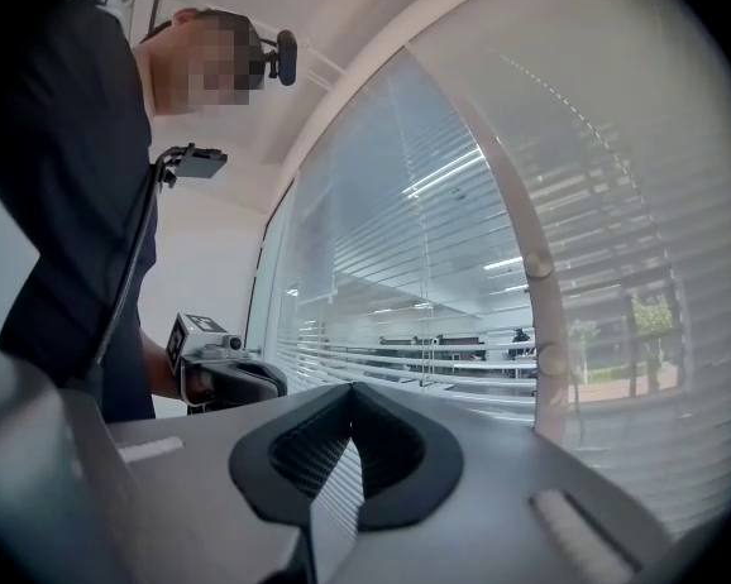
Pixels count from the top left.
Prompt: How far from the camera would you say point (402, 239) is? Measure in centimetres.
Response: roughly 37.4 cm

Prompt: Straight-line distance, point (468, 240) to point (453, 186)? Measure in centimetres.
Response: roughly 10.8 cm

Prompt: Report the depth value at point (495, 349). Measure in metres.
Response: roughly 0.207 m

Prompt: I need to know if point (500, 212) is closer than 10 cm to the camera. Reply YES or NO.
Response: NO

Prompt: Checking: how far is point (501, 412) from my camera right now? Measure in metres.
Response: roughly 0.179 m

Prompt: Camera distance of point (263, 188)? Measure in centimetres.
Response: roughly 177.7 cm

